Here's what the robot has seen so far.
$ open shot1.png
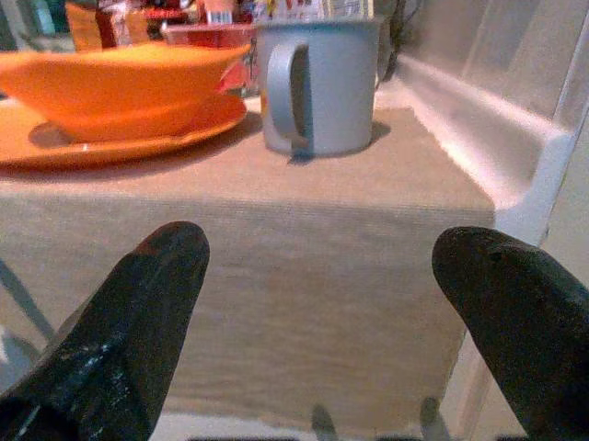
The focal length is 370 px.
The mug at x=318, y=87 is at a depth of 0.211 m.
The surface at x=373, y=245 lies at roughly 0.181 m from the camera.
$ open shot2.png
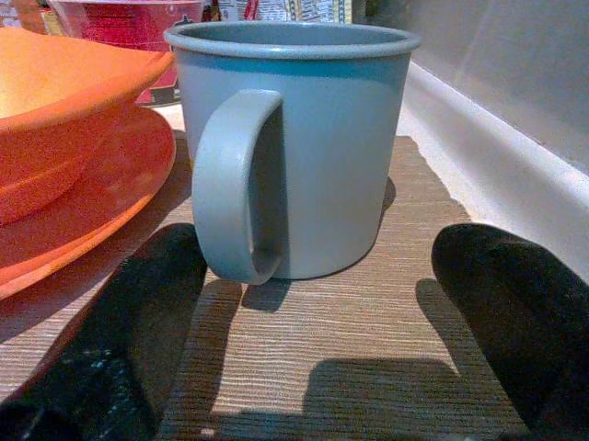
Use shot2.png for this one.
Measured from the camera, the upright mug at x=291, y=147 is 0.097 m away.
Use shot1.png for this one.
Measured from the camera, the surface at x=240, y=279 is 0.202 m away.
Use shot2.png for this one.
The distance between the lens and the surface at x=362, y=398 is 0.097 m.
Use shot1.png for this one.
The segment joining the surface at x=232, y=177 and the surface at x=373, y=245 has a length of 0.085 m.
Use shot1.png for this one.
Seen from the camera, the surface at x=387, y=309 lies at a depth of 0.200 m.
